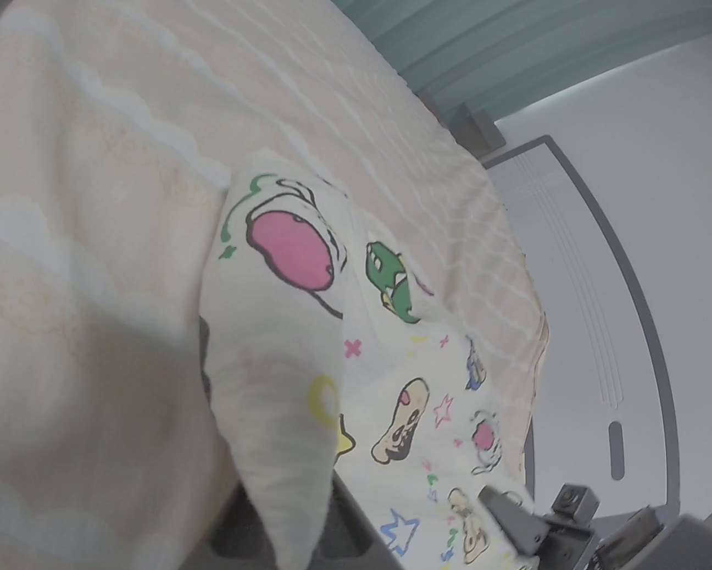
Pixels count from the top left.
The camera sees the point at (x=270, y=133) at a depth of 17 cm.
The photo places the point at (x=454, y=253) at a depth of 44 cm.
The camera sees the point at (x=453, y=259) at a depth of 43 cm.
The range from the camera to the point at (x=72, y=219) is 6 cm.
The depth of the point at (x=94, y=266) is 7 cm.
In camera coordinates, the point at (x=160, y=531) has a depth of 5 cm.
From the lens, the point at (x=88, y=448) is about 5 cm away.
